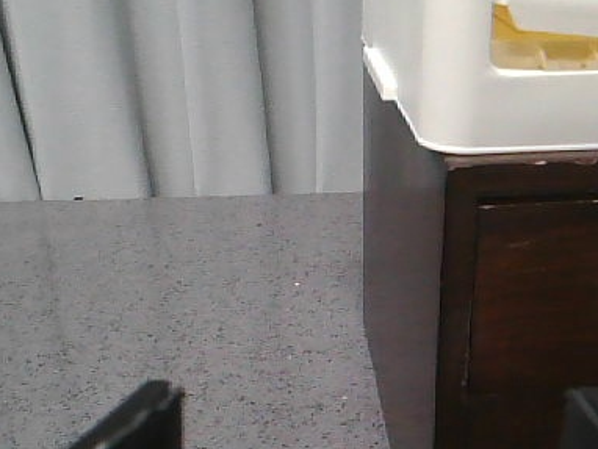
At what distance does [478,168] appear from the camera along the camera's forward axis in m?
0.260

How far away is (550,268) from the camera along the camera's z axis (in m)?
0.271

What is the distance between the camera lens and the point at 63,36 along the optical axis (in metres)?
0.722

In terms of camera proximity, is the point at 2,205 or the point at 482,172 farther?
the point at 2,205

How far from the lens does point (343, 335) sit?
552 mm

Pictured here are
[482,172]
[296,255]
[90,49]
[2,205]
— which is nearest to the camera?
[482,172]

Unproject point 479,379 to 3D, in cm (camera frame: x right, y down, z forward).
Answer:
(6.8, 5.9, 28.8)

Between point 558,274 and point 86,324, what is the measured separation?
1.308ft

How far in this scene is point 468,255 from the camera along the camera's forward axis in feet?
0.882

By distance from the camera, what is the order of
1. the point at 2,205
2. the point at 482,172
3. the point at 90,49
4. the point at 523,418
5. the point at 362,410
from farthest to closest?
the point at 2,205, the point at 90,49, the point at 362,410, the point at 523,418, the point at 482,172

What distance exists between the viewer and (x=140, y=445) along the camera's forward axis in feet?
0.312

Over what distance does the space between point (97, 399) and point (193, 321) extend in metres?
0.101

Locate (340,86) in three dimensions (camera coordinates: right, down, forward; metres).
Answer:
(0.040, -0.133, 0.743)

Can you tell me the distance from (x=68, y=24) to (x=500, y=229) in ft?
1.835

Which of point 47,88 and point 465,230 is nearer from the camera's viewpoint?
point 465,230

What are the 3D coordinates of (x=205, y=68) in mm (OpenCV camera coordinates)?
(-86, -146, 733)

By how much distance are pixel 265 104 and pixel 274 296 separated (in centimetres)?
23.1

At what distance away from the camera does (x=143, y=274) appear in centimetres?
64.8

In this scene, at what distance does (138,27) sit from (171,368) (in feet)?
1.155

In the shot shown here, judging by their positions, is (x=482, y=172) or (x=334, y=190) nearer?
(x=482, y=172)

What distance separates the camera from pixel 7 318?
1.954 ft

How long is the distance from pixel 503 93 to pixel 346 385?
0.281 metres

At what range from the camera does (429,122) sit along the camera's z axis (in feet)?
0.905
